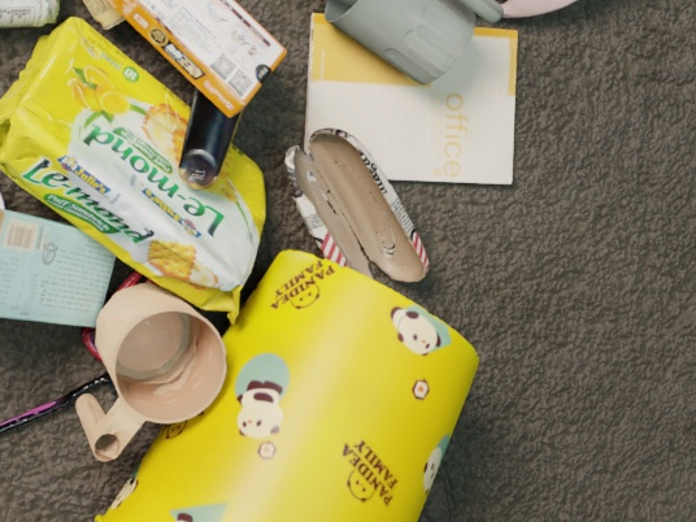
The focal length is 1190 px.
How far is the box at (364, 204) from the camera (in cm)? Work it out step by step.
Edges: (313, 131), (406, 282)
Actual span ≈ 15.1 cm
Span in the image = √((406 − 313)² + (282 − 131)²) = 177 px
Distance = focal length × actual span ÷ span in the image = 1190 × 15.1 ÷ 177 = 101.5 cm
